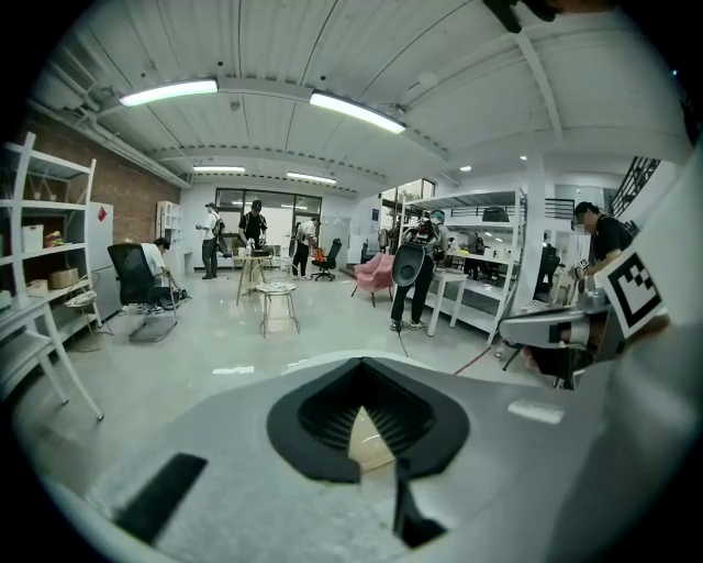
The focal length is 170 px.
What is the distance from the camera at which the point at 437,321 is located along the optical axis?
2183 mm

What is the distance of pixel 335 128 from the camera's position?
2074 mm

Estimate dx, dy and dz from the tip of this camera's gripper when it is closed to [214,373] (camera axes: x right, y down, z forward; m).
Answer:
(-1.085, 0.665, 0.829)

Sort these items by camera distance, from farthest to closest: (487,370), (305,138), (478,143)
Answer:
(305,138)
(478,143)
(487,370)

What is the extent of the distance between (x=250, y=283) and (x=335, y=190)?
4047mm

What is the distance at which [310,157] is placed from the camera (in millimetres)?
3072

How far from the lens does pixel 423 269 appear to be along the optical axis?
5.693ft

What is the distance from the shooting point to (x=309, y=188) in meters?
4.73

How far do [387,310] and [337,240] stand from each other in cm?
233.1

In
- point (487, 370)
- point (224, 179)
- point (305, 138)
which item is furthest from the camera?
point (224, 179)

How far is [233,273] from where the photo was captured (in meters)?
3.72

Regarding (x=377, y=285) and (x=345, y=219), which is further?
(x=345, y=219)

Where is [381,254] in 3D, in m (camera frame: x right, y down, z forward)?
(0.482, -0.465, 3.078)

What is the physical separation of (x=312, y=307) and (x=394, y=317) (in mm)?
1203

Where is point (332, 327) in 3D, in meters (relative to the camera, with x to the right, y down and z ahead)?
(-0.279, 0.563, 1.895)

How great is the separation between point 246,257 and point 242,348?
1.25 m

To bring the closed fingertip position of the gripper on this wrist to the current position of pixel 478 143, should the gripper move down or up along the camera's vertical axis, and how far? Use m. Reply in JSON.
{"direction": "up", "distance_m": 2.244}

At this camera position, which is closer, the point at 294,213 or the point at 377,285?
the point at 377,285

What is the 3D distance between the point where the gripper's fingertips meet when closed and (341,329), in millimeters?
1845

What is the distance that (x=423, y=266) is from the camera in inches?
68.00

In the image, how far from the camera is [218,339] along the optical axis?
1.31 metres

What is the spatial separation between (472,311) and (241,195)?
247.18 inches

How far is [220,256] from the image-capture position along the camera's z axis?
3.98m

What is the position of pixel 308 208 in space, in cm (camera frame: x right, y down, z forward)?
(-150.4, -222.8, 487.3)

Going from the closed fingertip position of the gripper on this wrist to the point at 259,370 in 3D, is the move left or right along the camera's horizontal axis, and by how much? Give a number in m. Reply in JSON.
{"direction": "left", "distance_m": 0.762}

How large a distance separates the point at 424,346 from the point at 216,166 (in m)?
4.75

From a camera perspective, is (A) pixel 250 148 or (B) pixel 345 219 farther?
(B) pixel 345 219
